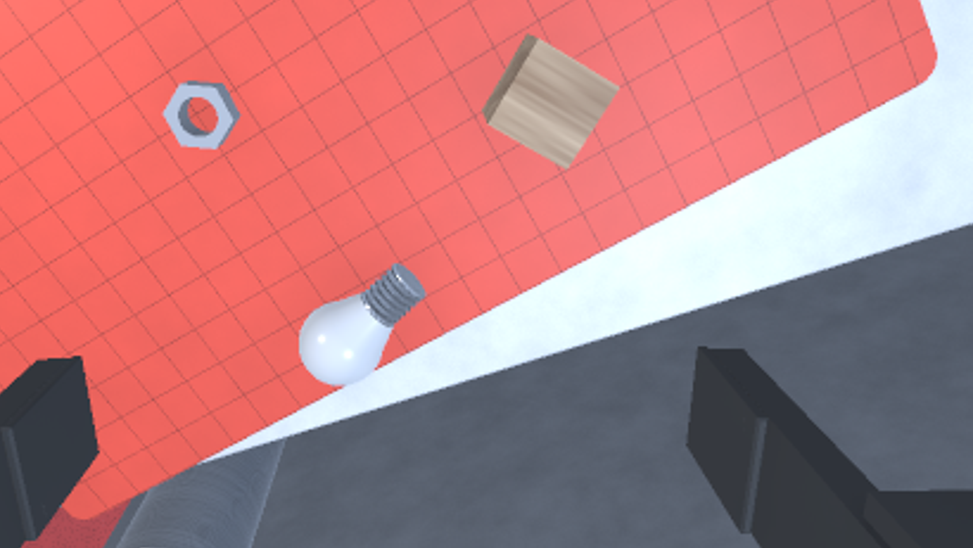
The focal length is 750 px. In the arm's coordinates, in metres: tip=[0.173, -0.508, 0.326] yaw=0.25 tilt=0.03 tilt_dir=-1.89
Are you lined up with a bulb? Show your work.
Bulb: pixel (357, 328)
Going straight down, the gripper lands at: (416, 126)
Gap right in the picture ≈ -0.033 m
Gap up in the picture ≈ -0.101 m
Picture right, in the arm's axes = (cos(yaw), sin(yaw)) = (cos(0.25), sin(0.25)) = (0.969, 0.247)
Picture up, in the arm's axes = (-sin(yaw), cos(yaw)) = (-0.247, 0.969)
Move = gap right * picture right + gap up * picture up = -0.033 * (0.969, 0.247) + (-0.101) * (-0.247, 0.969) = (-0.007, -0.106) m
New position = tip + move = (0.173, -0.508) + (-0.007, -0.106) = (0.166, -0.614) m
Length of the move = sqrt((-0.007)^2 + (-0.106)^2) = 0.106 m
Lined up (within 0.02 m)? 0.106 >= 0.02, so no
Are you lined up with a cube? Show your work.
Cube: pixel (549, 100)
Going straight down, the gripper lands at: (416, 126)
Gap right in the picture ≈ 0.065 m
Gap up in the picture ≈ 0.019 m
Picture right, in the arm's axes = (cos(yaw), sin(yaw)) = (cos(0.25), sin(0.25)) = (0.969, 0.247)
Picture up, in the arm's axes = (-sin(yaw), cos(yaw)) = (-0.247, 0.969)
Move = gap right * picture right + gap up * picture up = 0.065 * (0.969, 0.247) + 0.019 * (-0.247, 0.969) = (0.058, 0.034) m
New position = tip + move = (0.173, -0.508) + (0.058, 0.034) = (0.231, -0.474) m
Length of the move = sqrt(0.058^2 + 0.034^2) = 0.067 m
Lined up (within 0.02 m)? 0.067 >= 0.02, so no
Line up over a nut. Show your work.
Nut: pixel (183, 122)
Going straight down, the gripper lands at: (416, 126)
Gap right in the picture ≈ -0.123 m
Gap up in the picture ≈ 0.007 m
Picture right, in the arm's axes = (cos(yaw), sin(yaw)) = (cos(0.25), sin(0.25)) = (0.969, 0.247)
Picture up, in the arm's axes = (-sin(yaw), cos(yaw)) = (-0.247, 0.969)
Move = gap right * picture right + gap up * picture up = -0.123 * (0.969, 0.247) + 0.007 * (-0.247, 0.969) = (-0.121, -0.024) m
New position = tip + move = (0.173, -0.508) + (-0.121, -0.024) = (0.052, -0.532) m
Length of the move = sqrt((-0.121)^2 + (-0.024)^2) = 0.123 m
Lined up before the move (within 0.02 m)? 0.123 >= 0.02, so no
